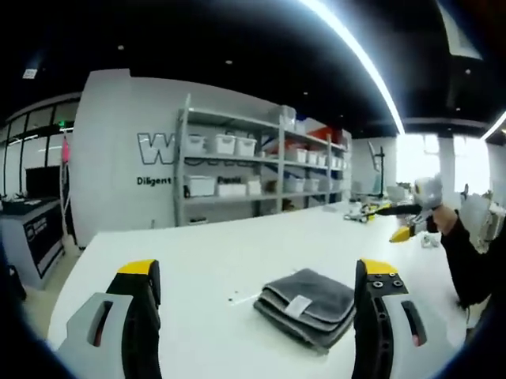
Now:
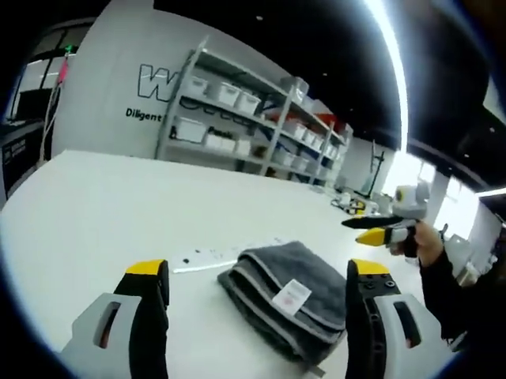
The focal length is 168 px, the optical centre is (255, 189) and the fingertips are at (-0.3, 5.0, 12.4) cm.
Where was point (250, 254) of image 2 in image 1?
[268, 286]
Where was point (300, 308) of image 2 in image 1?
[303, 311]
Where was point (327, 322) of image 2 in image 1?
[325, 318]
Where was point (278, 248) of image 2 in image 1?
[289, 277]
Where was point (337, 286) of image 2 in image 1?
[334, 291]
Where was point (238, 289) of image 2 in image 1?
[265, 308]
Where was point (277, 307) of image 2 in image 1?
[288, 314]
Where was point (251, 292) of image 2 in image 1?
[273, 308]
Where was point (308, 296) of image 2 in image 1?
[309, 303]
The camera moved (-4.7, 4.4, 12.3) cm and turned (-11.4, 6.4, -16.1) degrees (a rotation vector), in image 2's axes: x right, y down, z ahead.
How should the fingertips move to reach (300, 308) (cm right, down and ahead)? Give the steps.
Same point in image 1: (303, 311)
Lens distortion: too large to triangulate
Estimated depth ~ 14.4 cm
Right of the camera ~ 4.9 cm
Down from the camera ~ 12.9 cm
Offset = (right, down, depth) - fingertips = (4.9, 12.9, 14.4) - (-0.3, 5.0, 12.4) = (5.2, 7.9, 2.0) cm
Between the fingers? no
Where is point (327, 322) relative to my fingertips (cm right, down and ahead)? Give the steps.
Same point in image 1: (325, 318)
Lens distortion: too large to triangulate
Estimated depth ~ 13.0 cm
Right of the camera ~ 8.0 cm
Down from the camera ~ 14.9 cm
Offset = (right, down, depth) - fingertips = (8.0, 14.9, 13.0) - (-0.3, 5.0, 12.4) = (8.3, 9.9, 0.6) cm
Between the fingers? no
